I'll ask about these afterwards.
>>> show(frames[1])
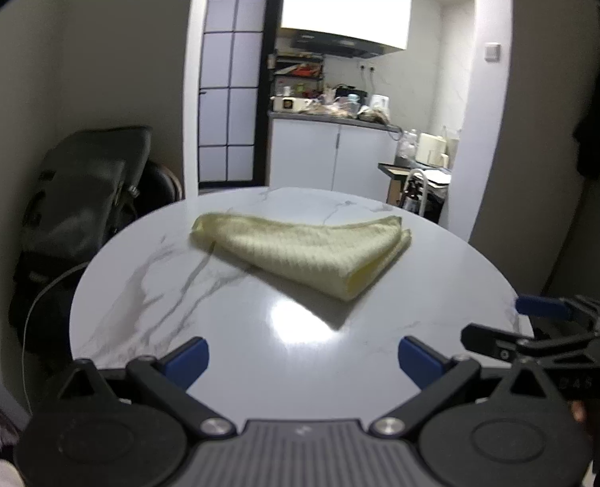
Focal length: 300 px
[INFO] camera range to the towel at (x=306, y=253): 0.31 metres.
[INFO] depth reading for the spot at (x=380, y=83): 2.35 metres.
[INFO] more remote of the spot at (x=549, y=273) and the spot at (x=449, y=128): The spot at (x=449, y=128).
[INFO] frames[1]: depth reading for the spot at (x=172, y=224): 0.42 metres.
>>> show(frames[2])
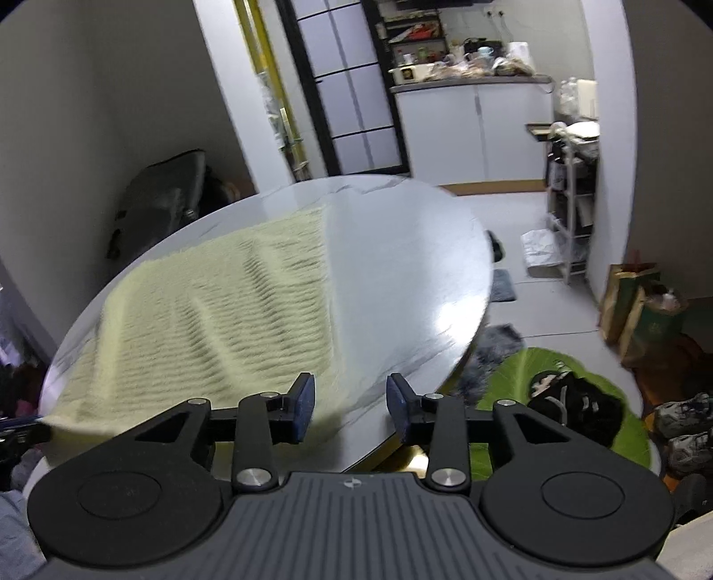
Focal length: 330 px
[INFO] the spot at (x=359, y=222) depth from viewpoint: 0.36 metres.
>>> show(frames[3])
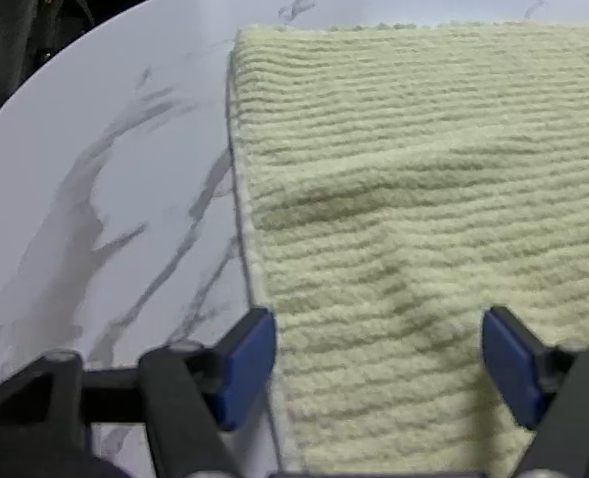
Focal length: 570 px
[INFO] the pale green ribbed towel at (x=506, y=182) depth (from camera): 0.23 metres.
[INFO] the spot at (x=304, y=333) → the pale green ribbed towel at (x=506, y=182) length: 0.11 metres.
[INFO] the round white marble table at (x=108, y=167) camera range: 0.25 metres.
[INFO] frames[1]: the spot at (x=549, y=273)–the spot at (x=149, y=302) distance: 2.14 metres.
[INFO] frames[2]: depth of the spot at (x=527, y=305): 1.17 metres.
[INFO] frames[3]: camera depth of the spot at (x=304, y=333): 0.18 metres.
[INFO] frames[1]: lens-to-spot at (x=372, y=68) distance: 2.28 metres.
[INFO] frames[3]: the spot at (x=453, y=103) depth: 0.27 metres.
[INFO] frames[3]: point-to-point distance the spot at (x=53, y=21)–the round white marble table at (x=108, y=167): 0.45 metres.
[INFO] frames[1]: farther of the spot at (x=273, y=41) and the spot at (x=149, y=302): The spot at (x=273, y=41).
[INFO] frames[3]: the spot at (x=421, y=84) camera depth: 0.29 metres.
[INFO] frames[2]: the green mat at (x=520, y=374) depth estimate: 0.94 metres.
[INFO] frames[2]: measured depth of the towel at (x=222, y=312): 0.28 metres.
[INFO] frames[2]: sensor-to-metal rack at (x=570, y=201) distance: 1.00 metres.
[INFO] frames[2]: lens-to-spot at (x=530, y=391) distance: 0.87 metres.
